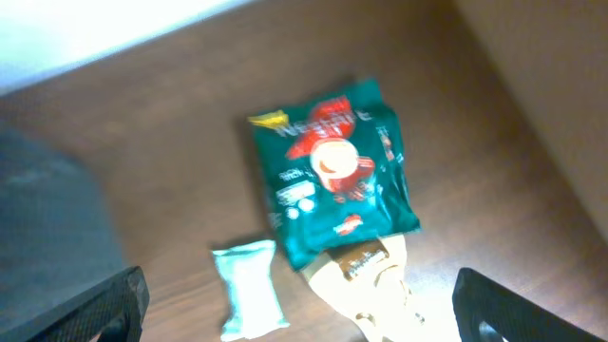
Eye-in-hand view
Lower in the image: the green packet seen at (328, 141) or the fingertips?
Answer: the fingertips
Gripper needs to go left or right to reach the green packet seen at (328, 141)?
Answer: right
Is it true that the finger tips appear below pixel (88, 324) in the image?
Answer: no
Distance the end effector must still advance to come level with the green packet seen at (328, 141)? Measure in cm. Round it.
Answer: 31cm
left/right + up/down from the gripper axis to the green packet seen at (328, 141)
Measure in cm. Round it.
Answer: right: 3cm and down: 6cm
